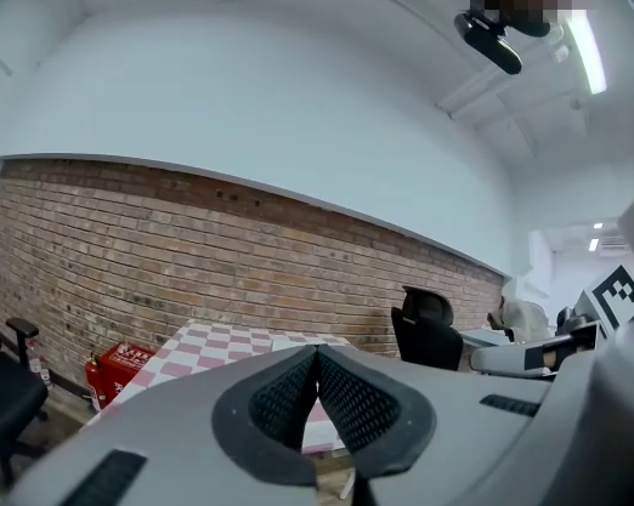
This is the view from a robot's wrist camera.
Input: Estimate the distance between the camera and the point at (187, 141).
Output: 25.4 in.
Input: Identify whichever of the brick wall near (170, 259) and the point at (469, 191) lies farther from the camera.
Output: The point at (469, 191).
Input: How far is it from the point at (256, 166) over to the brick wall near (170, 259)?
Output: 23.1 in.
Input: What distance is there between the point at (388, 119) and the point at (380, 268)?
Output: 39.6 in.
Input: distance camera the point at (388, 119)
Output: 40.8 in.
